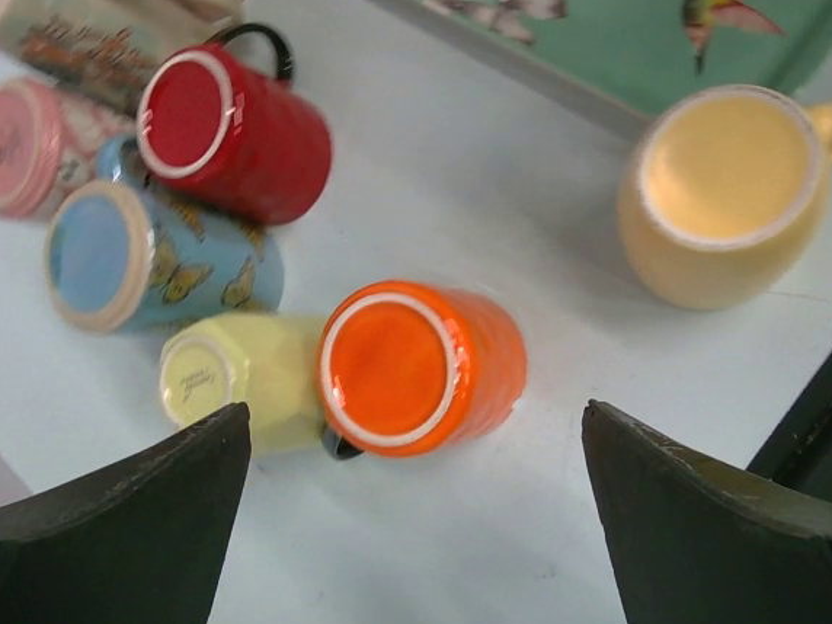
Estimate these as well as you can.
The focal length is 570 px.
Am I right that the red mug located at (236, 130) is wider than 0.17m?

No

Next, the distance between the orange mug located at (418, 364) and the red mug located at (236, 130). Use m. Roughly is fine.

0.16m

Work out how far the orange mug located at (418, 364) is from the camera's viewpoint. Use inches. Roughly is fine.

10in

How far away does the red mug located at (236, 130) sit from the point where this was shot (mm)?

301mm

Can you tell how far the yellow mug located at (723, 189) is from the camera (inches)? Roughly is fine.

8in

